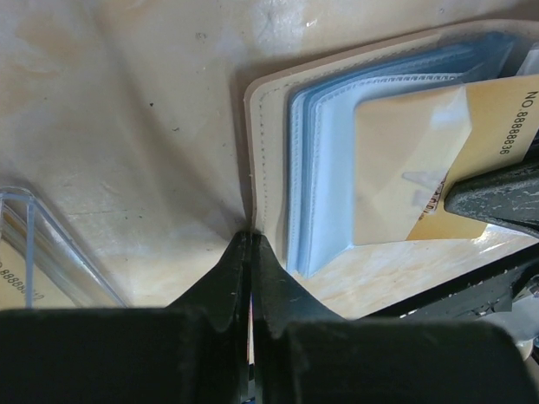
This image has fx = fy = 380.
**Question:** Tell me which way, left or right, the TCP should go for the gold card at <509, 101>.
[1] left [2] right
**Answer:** 2

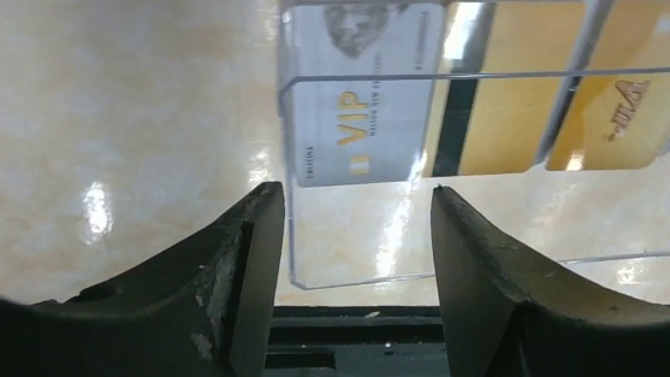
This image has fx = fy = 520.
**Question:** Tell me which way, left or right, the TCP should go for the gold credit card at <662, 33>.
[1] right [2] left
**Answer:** 1

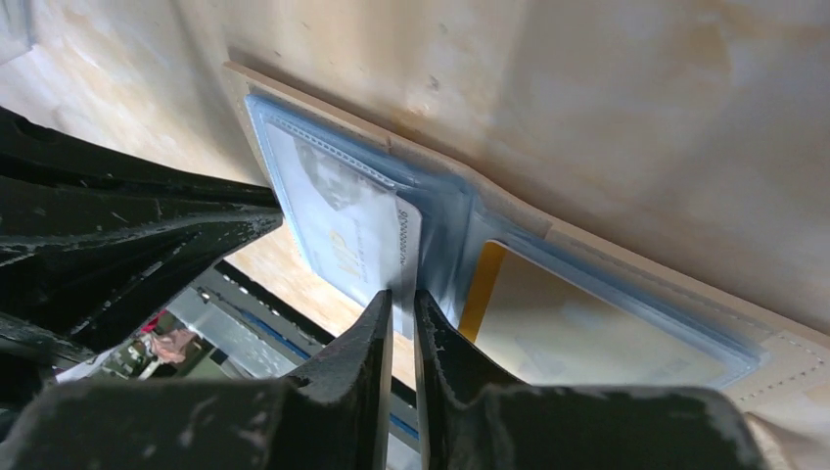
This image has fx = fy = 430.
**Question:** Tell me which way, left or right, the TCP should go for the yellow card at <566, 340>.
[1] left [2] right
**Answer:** 2

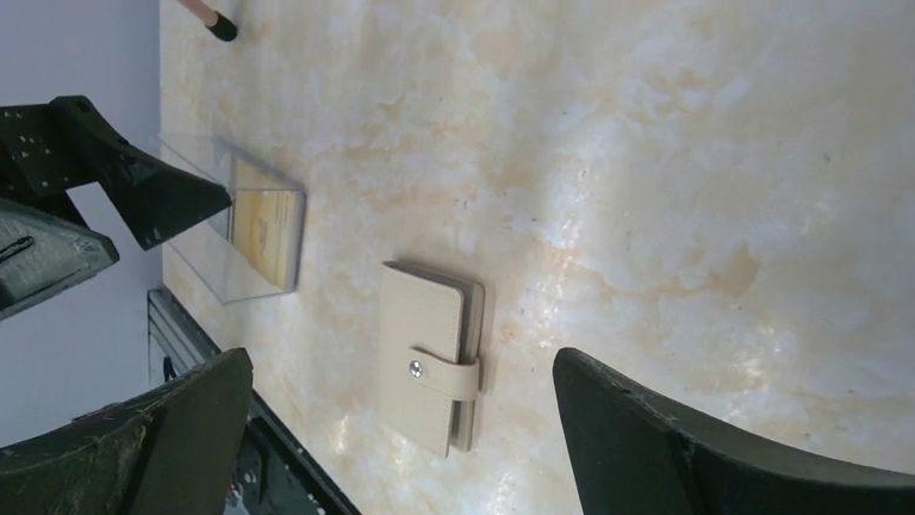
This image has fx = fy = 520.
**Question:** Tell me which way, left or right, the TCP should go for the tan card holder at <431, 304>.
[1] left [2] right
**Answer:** 2

